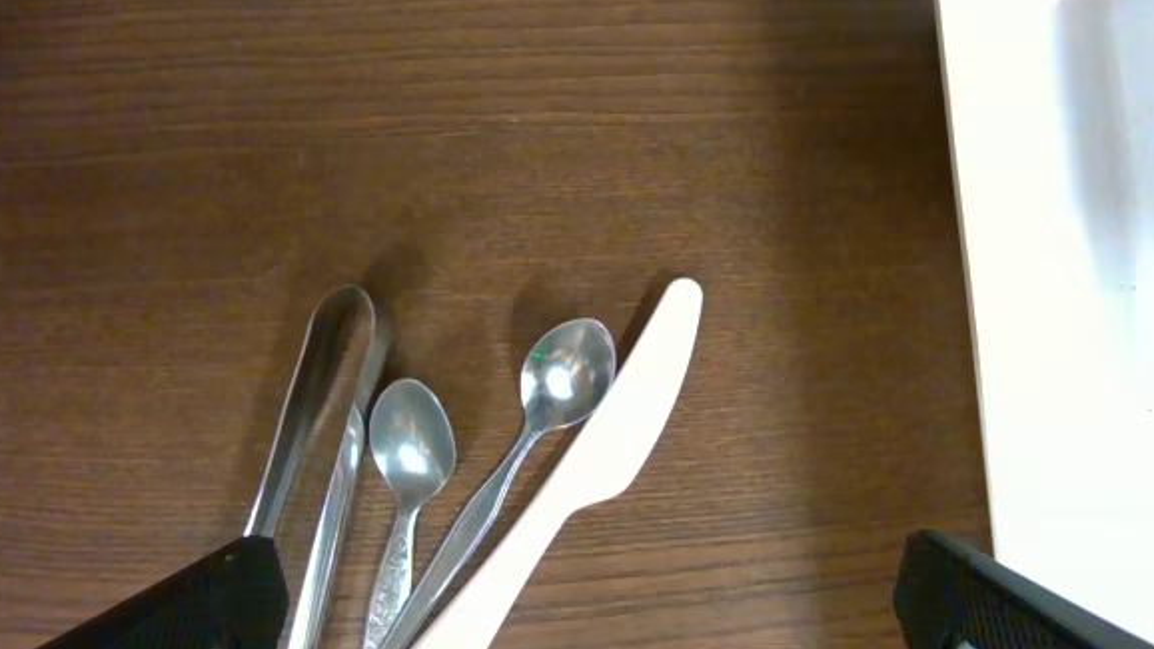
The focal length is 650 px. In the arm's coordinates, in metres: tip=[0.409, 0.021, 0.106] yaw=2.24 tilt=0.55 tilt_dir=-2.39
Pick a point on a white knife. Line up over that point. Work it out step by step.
White knife: pixel (599, 466)
Going straight down, the gripper lands at: (607, 478)
Offset right in the image: about -0.003 m
Offset up in the image: about 0.004 m
Image right, in the arm's axes = (cos(yaw), sin(yaw)) = (cos(2.24), sin(2.24)) = (-0.620, 0.784)
Image up, in the arm's axes = (-sin(yaw), cos(yaw)) = (-0.784, -0.620)
Move = offset right * image right + offset up * image up = -0.003 * (-0.620, 0.784) + 0.004 * (-0.784, -0.620) = (-0.001, -0.005) m
New position = tip + move = (0.409, 0.021) + (-0.001, -0.005) = (0.408, 0.016) m
Distance to move = sqrt((-0.001)^2 + (-0.005)^2) = 0.005 m
Lined up before the move (within 0.02 m)? 0.005 < 0.02, so yes
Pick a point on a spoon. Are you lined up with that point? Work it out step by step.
Spoon: pixel (408, 430)
Going straight down, the gripper lands at: (607, 478)
Offset right in the image: about -0.060 m
Offset up in the image: about 0.016 m
Image right, in the arm's axes = (cos(yaw), sin(yaw)) = (cos(2.24), sin(2.24)) = (-0.620, 0.784)
Image up, in the arm's axes = (-sin(yaw), cos(yaw)) = (-0.784, -0.620)
Move = offset right * image right + offset up * image up = -0.060 * (-0.620, 0.784) + 0.016 * (-0.784, -0.620) = (0.025, -0.057) m
New position = tip + move = (0.409, 0.021) + (0.025, -0.057) = (0.434, -0.036) m
Distance to move = sqrt(0.025^2 + (-0.057)^2) = 0.062 m
Lined up (within 0.02 m)? 0.062 >= 0.02, so no
